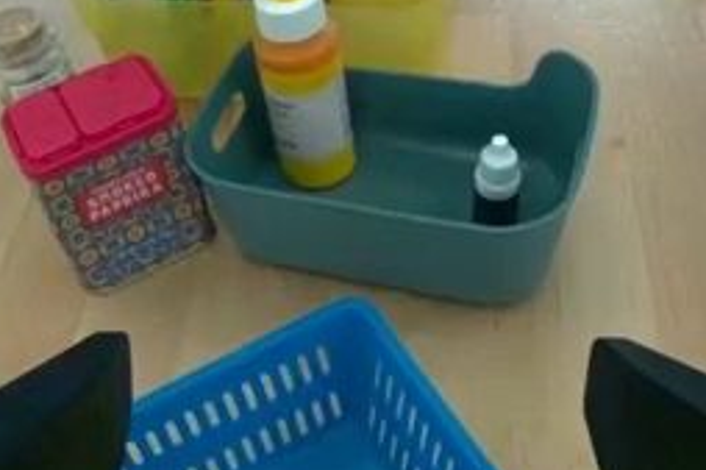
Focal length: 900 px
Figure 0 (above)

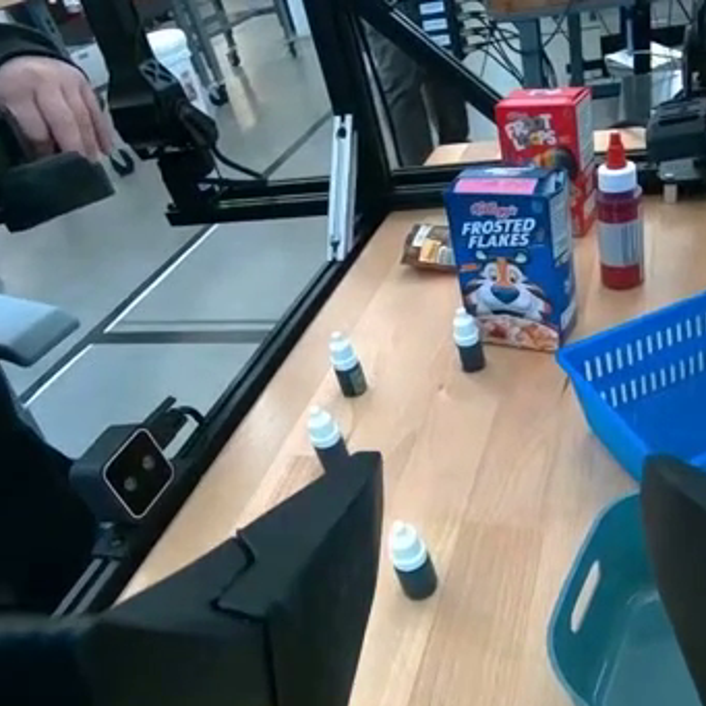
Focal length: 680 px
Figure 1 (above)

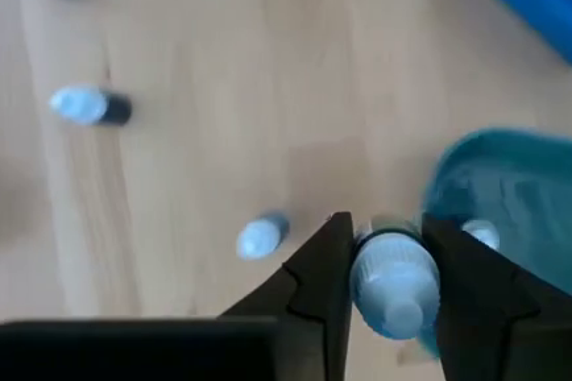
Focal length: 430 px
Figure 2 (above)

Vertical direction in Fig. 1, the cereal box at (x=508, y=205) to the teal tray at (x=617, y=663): down.
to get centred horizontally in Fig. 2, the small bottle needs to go right.
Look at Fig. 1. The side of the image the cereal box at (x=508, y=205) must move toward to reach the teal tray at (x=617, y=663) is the right.
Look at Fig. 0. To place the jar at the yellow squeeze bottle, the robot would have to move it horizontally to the right in the image.
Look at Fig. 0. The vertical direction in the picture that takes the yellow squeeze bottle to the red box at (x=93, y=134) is down.
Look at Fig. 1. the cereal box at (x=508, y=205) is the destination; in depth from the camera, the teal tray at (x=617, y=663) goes farther
